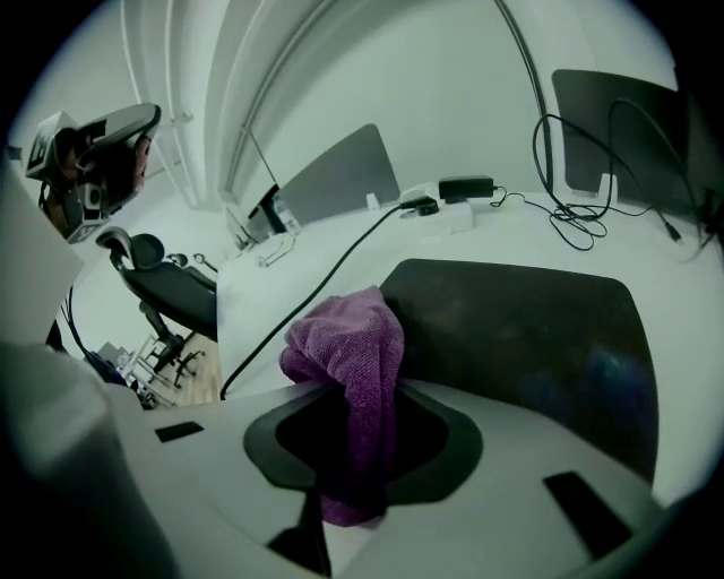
Which is at a greater distance from the camera, pixel (227, 231) or pixel (378, 160)?
pixel (227, 231)
Please tell me the depth of pixel (282, 204) as seen from the camera. In cm, please. Don't use digits.
seventy-three centimetres
From the camera's viewpoint, is pixel (295, 213) closer in than pixel (480, 380)? Answer yes or no.
no
What's the depth to pixel (415, 286)? In cm, please. Don't use digits.
eighteen centimetres
If you measured straight from pixel (415, 286) to pixel (295, 213) with a ruler, what would you get? In cm, please. Don't use digits.
ninety-four centimetres
How far is pixel (214, 305) from where the picture was taken? In cm, please. Don't use digits.
forty-nine centimetres
how far is pixel (378, 160) from pixel (282, 204) in real life
In cm, please. Don't use digits.
fifty-four centimetres
How distant is pixel (214, 305) from pixel (480, 380)? In cm, please. Don't use digits.
seventy-three centimetres
